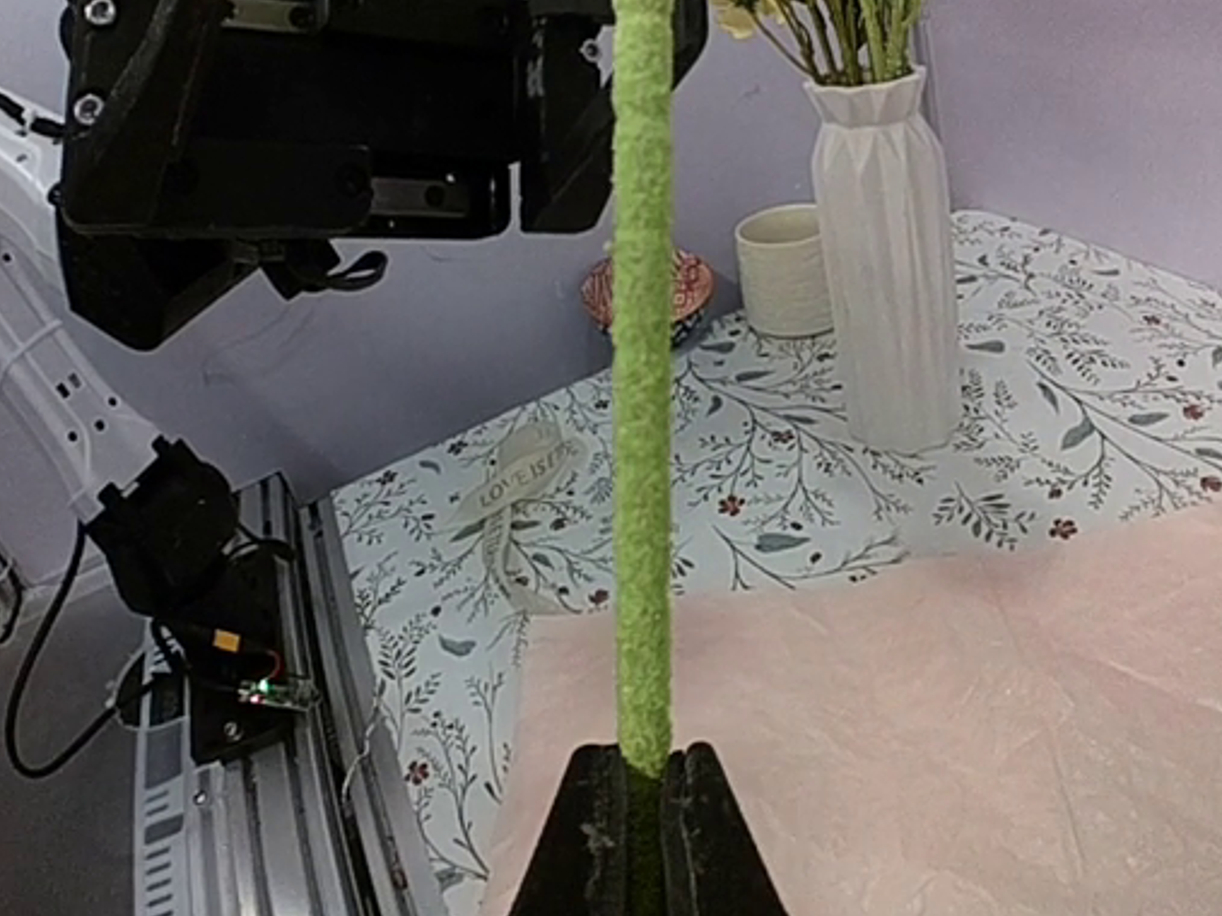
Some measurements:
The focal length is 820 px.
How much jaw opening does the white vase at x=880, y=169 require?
roughly 7.3 cm
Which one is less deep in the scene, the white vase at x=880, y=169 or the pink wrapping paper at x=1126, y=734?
the pink wrapping paper
